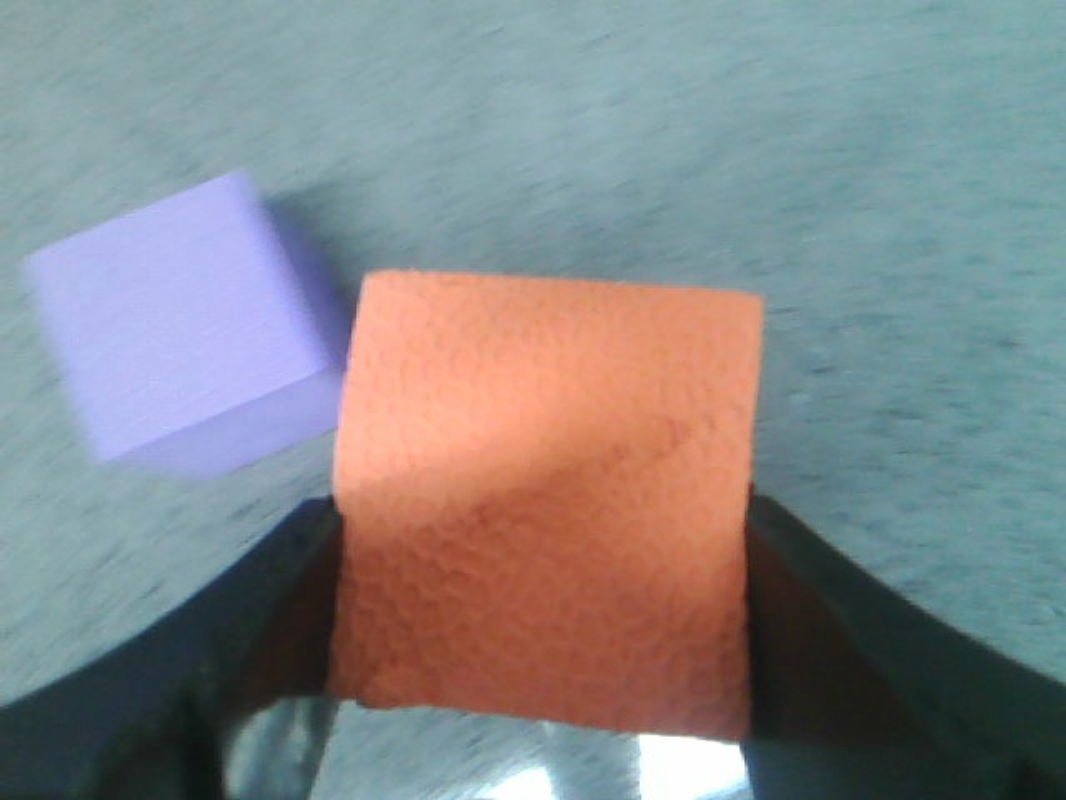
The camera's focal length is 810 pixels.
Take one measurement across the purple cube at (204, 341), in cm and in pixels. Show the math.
True size ≈ 7.9 cm
Edges: (150, 206), (251, 460)
Size in pixels = √((251 - 150)² + (460 - 206)²) = 273 px
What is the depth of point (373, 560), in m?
0.11
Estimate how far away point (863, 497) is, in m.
0.25
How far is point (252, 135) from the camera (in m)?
0.28
